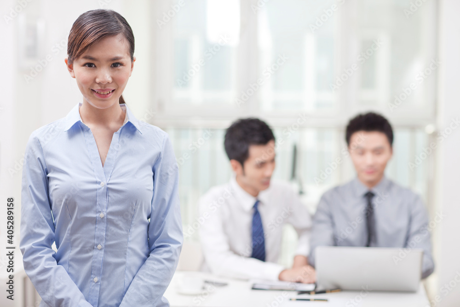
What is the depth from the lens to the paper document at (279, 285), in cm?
464.4
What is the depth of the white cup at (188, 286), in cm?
459.8
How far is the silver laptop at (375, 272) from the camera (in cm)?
453.6
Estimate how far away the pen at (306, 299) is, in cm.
451.8
